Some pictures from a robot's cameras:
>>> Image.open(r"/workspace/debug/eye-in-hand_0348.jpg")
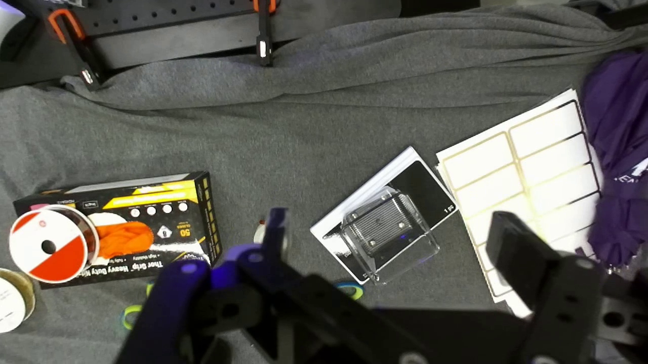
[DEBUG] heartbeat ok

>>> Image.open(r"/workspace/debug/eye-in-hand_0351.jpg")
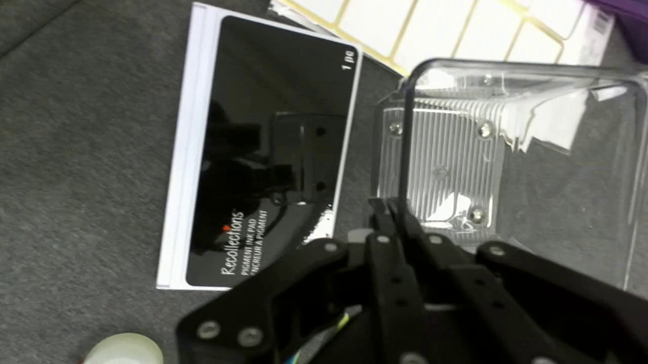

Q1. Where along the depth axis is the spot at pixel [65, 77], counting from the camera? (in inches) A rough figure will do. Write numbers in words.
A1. Nine inches

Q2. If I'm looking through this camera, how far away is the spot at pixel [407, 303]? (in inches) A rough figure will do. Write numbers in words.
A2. Three inches

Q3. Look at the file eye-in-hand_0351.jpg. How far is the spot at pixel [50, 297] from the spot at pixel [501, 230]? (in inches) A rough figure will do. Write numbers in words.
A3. Twelve inches

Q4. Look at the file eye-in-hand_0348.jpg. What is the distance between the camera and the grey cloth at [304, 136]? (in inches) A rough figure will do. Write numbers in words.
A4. Twenty-one inches

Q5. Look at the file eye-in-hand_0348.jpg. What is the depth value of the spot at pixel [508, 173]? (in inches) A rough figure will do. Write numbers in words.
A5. Twenty-two inches

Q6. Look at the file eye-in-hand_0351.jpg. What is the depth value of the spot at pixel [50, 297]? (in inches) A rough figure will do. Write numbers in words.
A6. Ten inches

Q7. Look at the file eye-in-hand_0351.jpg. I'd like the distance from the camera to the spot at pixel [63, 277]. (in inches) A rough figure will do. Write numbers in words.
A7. Ten inches

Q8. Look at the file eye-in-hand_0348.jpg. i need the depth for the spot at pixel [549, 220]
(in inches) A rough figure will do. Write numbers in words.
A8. Twenty-three inches

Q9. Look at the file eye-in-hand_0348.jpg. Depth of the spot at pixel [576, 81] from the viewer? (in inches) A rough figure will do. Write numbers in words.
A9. Twenty-one inches

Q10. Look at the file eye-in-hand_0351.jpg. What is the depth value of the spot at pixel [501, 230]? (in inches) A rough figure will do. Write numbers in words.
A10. Nine inches

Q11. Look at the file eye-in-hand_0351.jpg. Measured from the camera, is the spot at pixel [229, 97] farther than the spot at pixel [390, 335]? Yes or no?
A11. Yes

